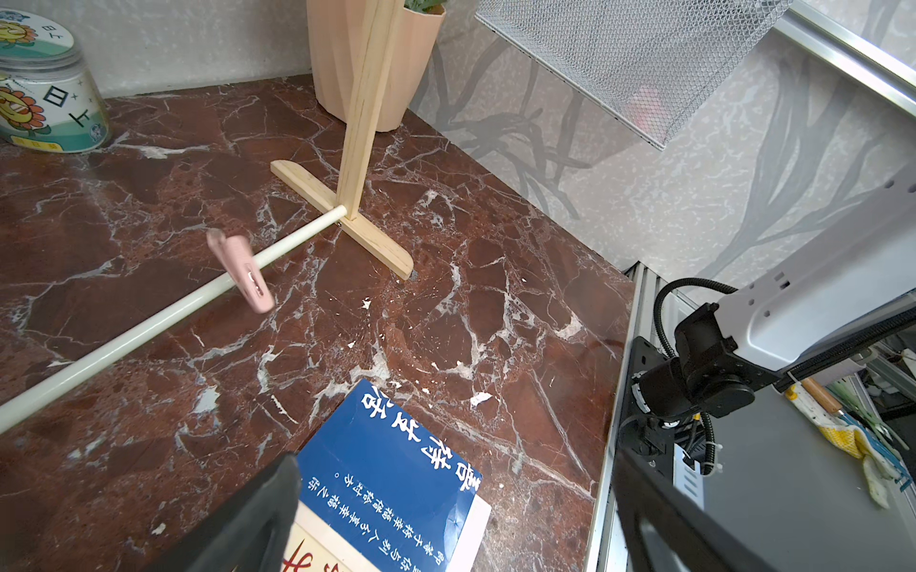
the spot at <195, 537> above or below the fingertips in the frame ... Below
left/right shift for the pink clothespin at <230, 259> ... Left: 18.6 centimetres
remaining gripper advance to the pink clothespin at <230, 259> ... 18.3 centimetres
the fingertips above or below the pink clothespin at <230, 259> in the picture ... Below
